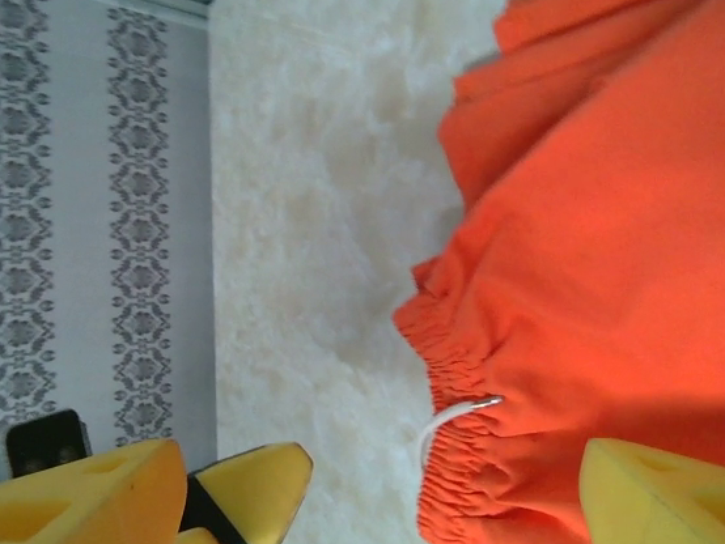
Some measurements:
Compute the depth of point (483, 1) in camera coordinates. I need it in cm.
29.7 cm.

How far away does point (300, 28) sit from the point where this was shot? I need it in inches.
18.3 in.

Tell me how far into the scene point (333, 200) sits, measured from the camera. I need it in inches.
16.9 in.

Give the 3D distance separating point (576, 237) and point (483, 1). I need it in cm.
17.3 cm.

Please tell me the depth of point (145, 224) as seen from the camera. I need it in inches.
26.4 in.

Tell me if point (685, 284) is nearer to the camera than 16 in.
Yes.

